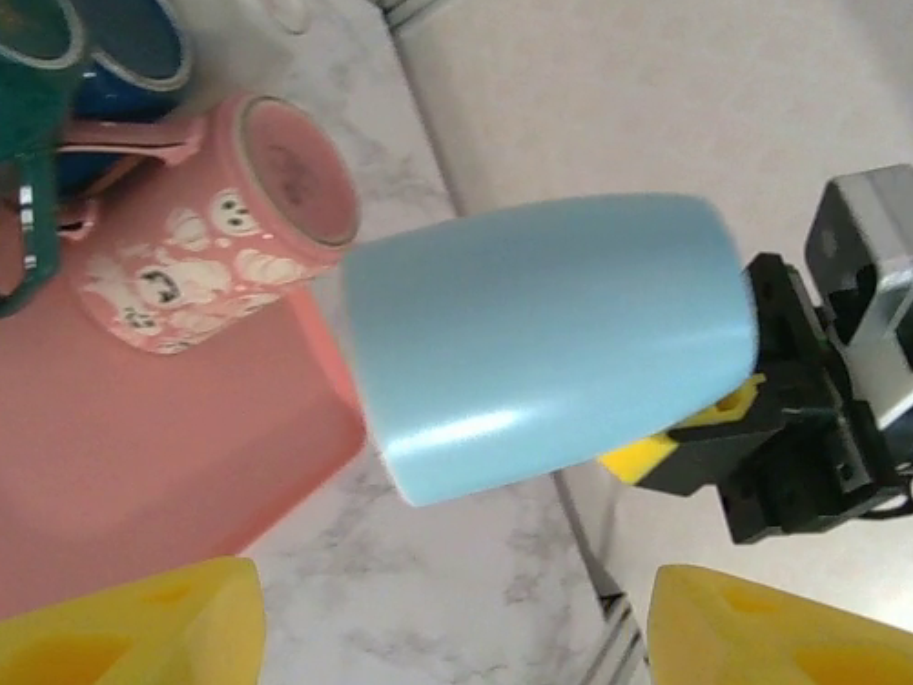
**Are both of these false from the camera's view: 'the blue mug near (135,79) is right of the gripper' and 'the gripper is left of the blue mug near (135,79)'?
(A) no
(B) yes**
B

**Are both of these false from the camera's view: 'the pink face-printed mug near (208,234) is left of the gripper' and 'the gripper is right of the pink face-printed mug near (208,234)'?
(A) yes
(B) no**
B

**Which way should the gripper drift, right or left, to bump into the blue mug near (135,79)?
(A) right
(B) left**
B

**To get the pink tray near (62,461) centred in the shot as soon as possible, should the camera turn left or right?
(A) left
(B) right**
A

